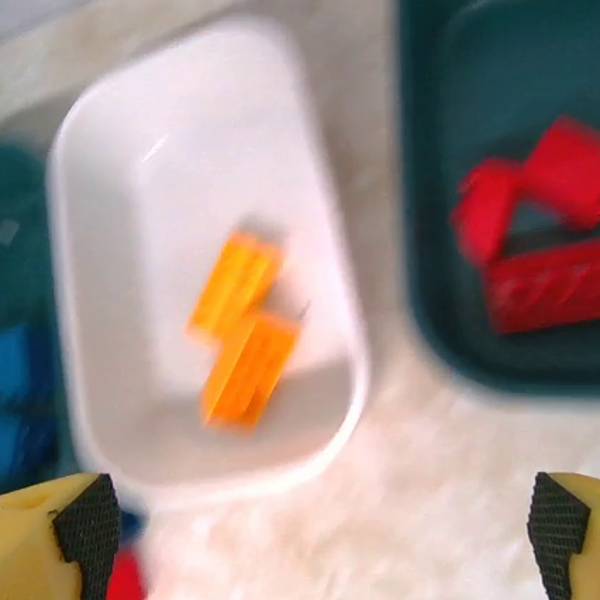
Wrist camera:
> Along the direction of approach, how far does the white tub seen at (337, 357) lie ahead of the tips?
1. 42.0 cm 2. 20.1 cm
2. 20.1 cm
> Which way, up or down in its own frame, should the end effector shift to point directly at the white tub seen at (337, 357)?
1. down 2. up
1. down
